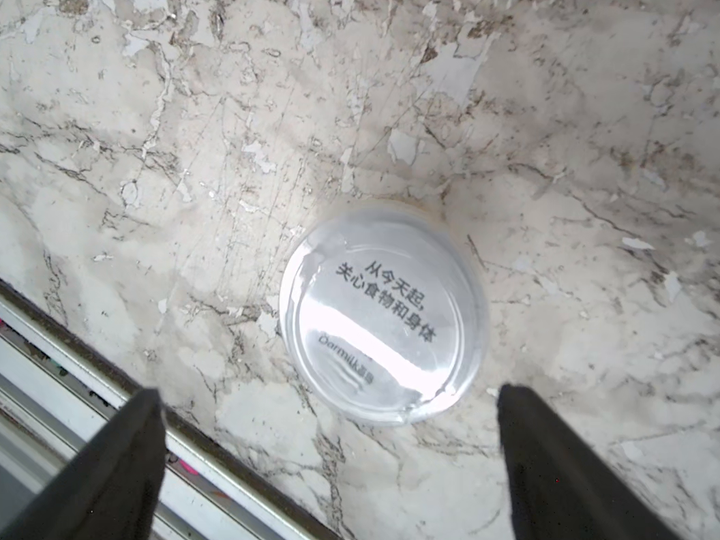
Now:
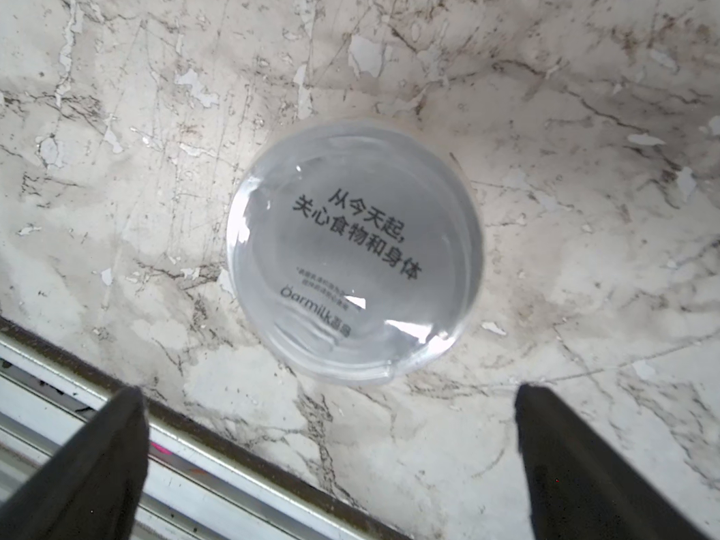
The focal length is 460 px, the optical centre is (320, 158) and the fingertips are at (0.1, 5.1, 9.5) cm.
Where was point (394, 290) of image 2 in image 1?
[412, 349]
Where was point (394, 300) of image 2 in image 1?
[411, 357]
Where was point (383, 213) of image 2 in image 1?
[408, 285]
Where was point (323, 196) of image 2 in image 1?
[361, 265]
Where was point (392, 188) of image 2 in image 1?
[416, 264]
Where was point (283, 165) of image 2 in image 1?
[332, 237]
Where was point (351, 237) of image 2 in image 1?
[380, 301]
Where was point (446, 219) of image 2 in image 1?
[456, 297]
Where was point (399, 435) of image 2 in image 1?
[404, 484]
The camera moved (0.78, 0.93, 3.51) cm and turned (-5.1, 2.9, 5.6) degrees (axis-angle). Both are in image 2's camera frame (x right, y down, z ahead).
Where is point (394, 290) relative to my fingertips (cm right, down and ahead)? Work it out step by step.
Match in image 1: (412, 349)
Lens distortion: small
Corrected for the turn = (412, 349) rotated by (5.1, -2.9, -5.6) degrees = (401, 293)
Shift in x = 401 - 394 = 7 px, too small to triangulate
Depth ~ 12.7 cm
Right of the camera ~ 2.0 cm
Down from the camera ~ 3.4 cm
Offset = (right, down, depth) - fingertips = (2.0, 3.4, 12.7) - (0.1, 5.1, 9.5) = (1.9, -1.7, 3.2) cm
Is that point where the fingertips would close? no
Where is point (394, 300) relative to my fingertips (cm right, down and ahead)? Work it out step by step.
Match in image 1: (411, 357)
Lens distortion: small
Corrected for the turn = (411, 357) rotated by (5.1, -2.9, -5.6) degrees = (401, 300)
Shift in x = 401 - 394 = 7 px, too small to triangulate
Depth ~ 12.8 cm
Right of the camera ~ 2.0 cm
Down from the camera ~ 3.7 cm
Offset = (right, down, depth) - fingertips = (2.0, 3.7, 12.8) - (0.1, 5.1, 9.5) = (1.9, -1.4, 3.3) cm
Is that point where the fingertips would close? no
